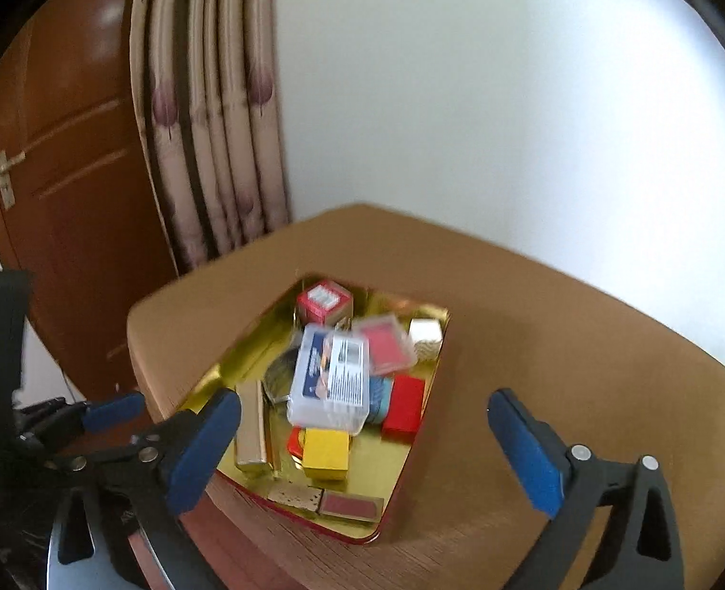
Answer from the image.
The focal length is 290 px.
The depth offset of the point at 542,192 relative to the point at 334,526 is 280 millimetres.
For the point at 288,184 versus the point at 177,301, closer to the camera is the point at 177,301.
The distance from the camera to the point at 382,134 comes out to 597 millimetres.
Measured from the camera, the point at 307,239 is 555 millimetres away.
